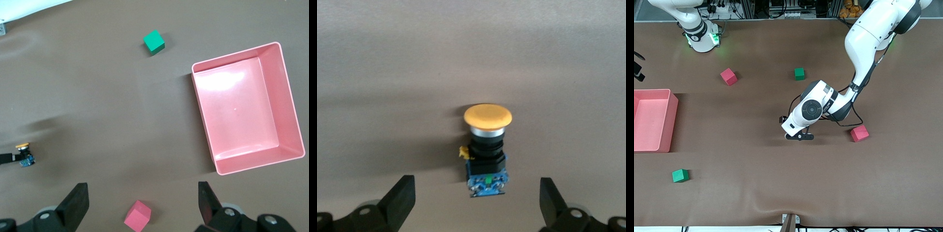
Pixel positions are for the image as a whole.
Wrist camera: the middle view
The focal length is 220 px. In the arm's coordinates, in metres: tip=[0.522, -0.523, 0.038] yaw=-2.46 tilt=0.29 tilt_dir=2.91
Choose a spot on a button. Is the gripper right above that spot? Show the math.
Button: at (486, 148)
Where the gripper would land: (475, 175)
Gap right in the picture ~ 0.011 m
Gap up in the picture ~ 0.025 m
Picture right, in the arm's axes = (cos(yaw), sin(yaw)) = (cos(-2.46), sin(-2.46)) = (-0.777, -0.630)
Picture up, in the arm's axes = (-sin(yaw), cos(yaw)) = (0.630, -0.777)
Move = gap right * picture right + gap up * picture up = 0.011 * (-0.777, -0.630) + 0.025 * (0.630, -0.777) = (0.007, -0.026) m
New position = tip + move = (0.522, -0.523) + (0.007, -0.026) = (0.529, -0.549) m
Distance to move = sqrt(0.007**2 + (-0.026)**2) = 0.027 m
Lined up (within 0.02 m)? 0.027 >= 0.02, so no
